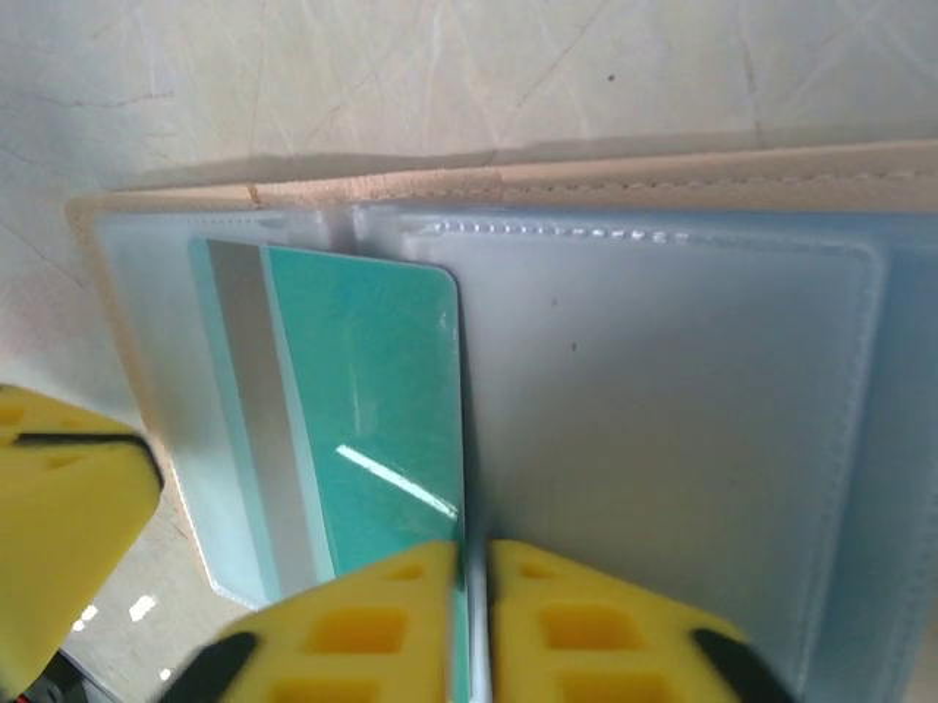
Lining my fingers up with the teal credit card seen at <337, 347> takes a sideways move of 0.022 metres to the left.
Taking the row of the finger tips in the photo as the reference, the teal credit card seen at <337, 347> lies above it.
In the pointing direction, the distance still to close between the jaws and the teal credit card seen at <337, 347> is 0.019 metres.
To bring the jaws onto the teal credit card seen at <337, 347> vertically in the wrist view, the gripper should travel 0.031 metres up.
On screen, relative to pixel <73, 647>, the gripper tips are higher.
